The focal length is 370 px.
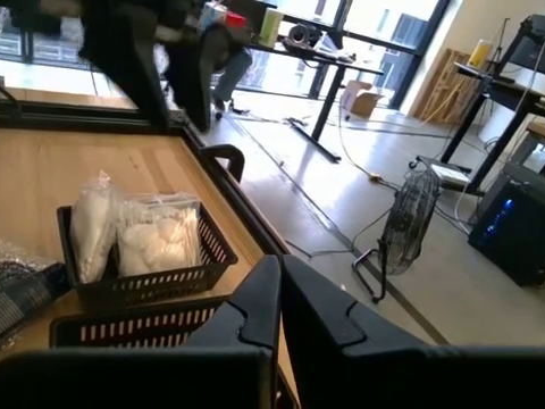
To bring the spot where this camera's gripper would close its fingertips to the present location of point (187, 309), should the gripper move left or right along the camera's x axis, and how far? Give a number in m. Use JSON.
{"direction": "left", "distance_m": 0.074}

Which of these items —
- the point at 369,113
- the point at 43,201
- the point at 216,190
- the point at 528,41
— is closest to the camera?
the point at 43,201

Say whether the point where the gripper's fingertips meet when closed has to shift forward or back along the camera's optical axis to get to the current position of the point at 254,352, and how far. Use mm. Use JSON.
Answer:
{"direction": "back", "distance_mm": 75}

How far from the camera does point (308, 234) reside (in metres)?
2.10

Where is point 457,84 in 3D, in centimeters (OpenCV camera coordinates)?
(250.4, -163.2, 516.7)

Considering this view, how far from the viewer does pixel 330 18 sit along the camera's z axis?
3860mm

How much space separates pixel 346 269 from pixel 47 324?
1.73 meters

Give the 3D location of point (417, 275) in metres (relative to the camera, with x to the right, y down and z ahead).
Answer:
(0.796, 0.393, 2.086)

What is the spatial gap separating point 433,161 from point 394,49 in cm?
185.0

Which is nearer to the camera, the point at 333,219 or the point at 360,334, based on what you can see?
the point at 360,334

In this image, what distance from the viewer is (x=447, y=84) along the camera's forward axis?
512.2 cm

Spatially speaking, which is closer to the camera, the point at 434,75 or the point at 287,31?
the point at 287,31

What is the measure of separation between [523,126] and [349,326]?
374.7 centimetres

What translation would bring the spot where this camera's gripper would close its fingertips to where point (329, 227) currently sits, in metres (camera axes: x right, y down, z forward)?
(0.335, 0.121, 2.120)

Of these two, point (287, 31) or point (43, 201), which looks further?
point (287, 31)

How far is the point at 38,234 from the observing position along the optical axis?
1.263 ft

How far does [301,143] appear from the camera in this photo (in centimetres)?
329.6

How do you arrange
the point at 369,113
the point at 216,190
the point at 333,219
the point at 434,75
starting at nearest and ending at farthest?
1. the point at 216,190
2. the point at 333,219
3. the point at 369,113
4. the point at 434,75

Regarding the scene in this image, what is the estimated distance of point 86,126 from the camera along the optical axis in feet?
2.00

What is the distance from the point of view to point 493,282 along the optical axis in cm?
226.9

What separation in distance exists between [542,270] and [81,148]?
103.03 inches

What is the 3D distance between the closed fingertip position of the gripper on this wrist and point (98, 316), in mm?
217

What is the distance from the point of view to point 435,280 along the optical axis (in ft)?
6.88

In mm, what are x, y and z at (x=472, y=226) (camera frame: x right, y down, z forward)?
(1469, 164, 2799)

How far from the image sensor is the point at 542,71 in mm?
3088

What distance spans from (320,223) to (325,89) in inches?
96.33

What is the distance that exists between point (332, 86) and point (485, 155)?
6.952 ft
